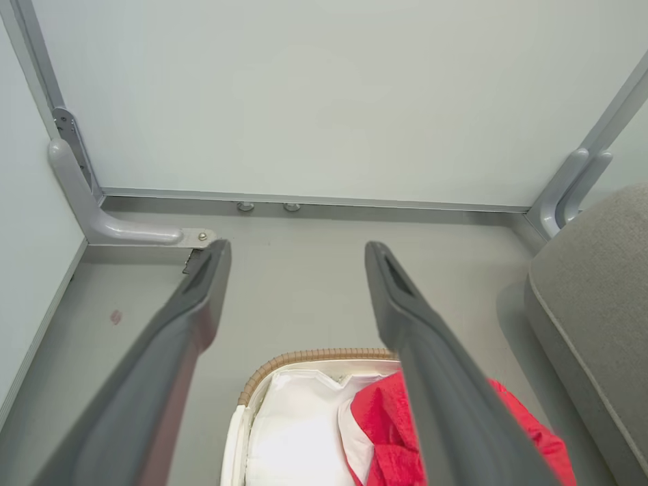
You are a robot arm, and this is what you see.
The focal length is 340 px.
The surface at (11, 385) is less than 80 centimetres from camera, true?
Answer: yes
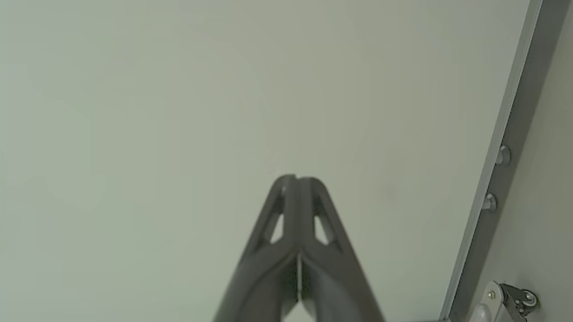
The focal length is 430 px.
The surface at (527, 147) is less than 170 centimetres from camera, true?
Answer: yes
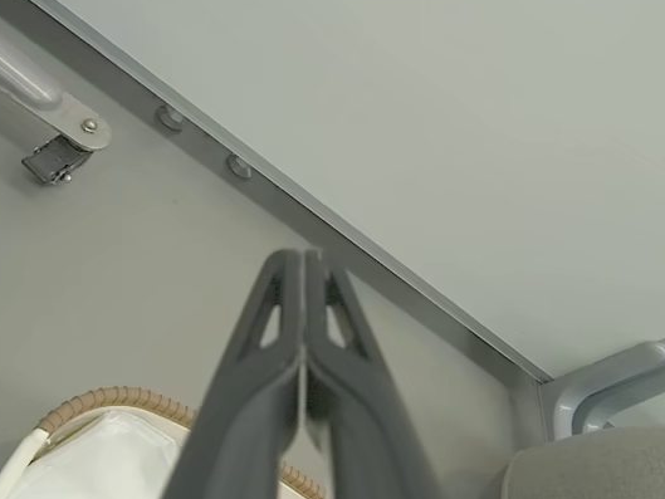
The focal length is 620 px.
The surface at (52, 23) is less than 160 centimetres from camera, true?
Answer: yes
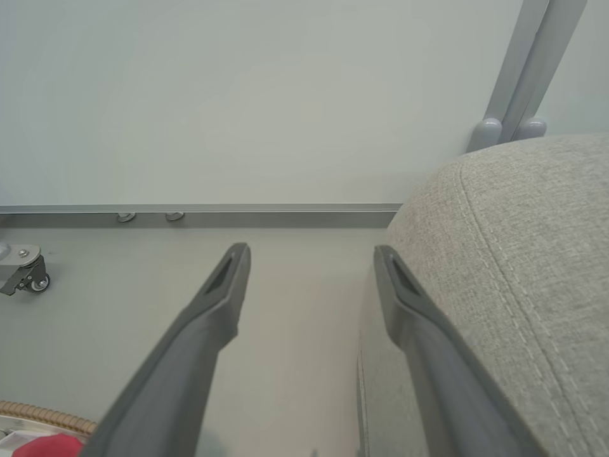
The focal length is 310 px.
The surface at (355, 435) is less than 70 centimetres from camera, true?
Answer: yes
